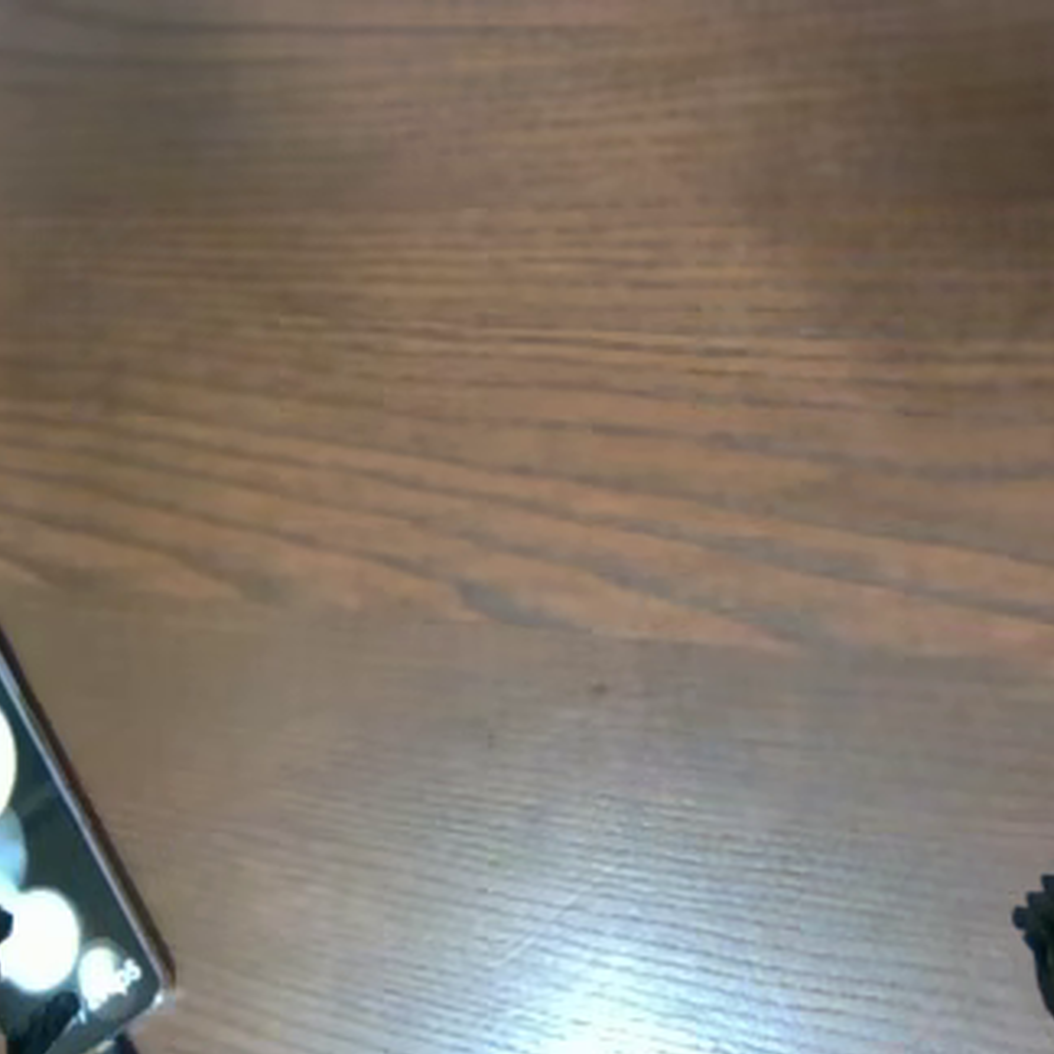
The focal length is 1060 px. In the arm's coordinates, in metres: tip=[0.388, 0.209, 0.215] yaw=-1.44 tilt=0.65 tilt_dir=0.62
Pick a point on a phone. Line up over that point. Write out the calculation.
Phone: at (8, 834)
Spot straight below the gripper: (743, 800)
Gap right in the picture ≈ -0.260 m
Gap up in the picture ≈ -0.019 m
Picture right, in the arm's axes = (cos(yaw), sin(yaw)) = (cos(-1.44), sin(-1.44)) = (0.130, -0.991)
Picture up, in the arm's axes = (-sin(yaw), cos(yaw)) = (0.991, 0.130)
Move = gap right × picture right + gap up × picture up = -0.260 × (0.130, -0.991) + (-0.019) × (0.991, 0.130) = (-0.053, 0.255) m
New position = tip + move = (0.388, 0.209) + (-0.053, 0.255) = (0.335, 0.464) m
Distance to move = √((-0.053)² + 0.255²) = 0.260 m
Lined up to begin with (within 0.02 m)? 0.260 ≥ 0.02, so no
